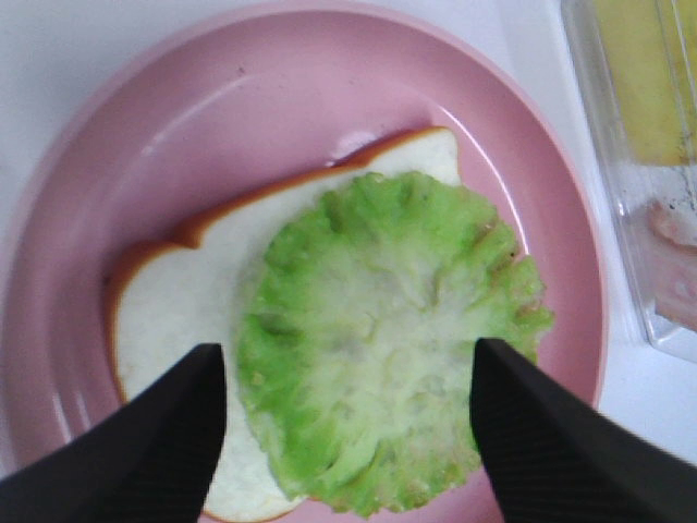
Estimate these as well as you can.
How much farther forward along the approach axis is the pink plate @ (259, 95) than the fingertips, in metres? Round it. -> 0.08 metres
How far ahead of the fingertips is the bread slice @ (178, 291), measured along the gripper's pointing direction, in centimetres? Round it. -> 4 centimetres
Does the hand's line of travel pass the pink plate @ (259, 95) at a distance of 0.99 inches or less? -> no
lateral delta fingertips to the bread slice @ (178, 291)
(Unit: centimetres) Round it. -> 5 centimetres left
